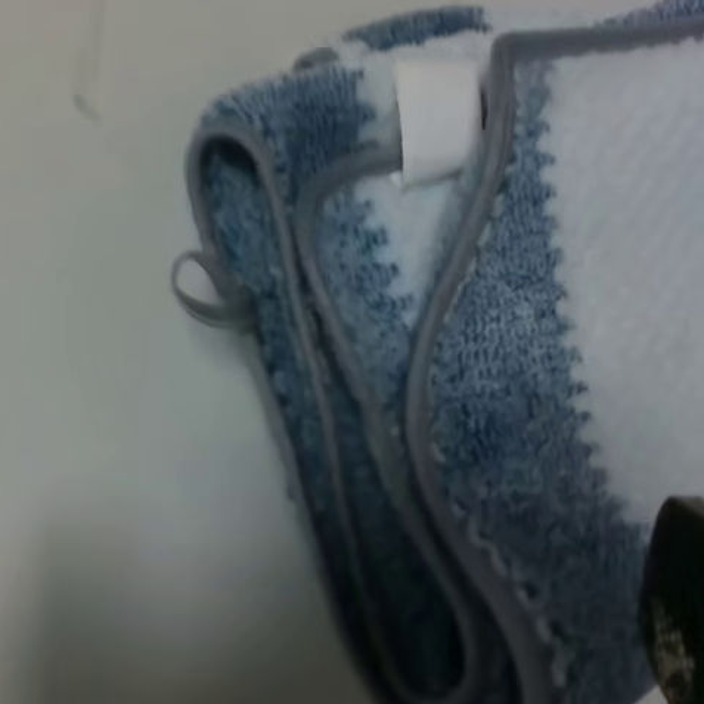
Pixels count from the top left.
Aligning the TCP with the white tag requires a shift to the right.
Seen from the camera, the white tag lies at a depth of 232 mm.
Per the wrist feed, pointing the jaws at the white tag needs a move up.
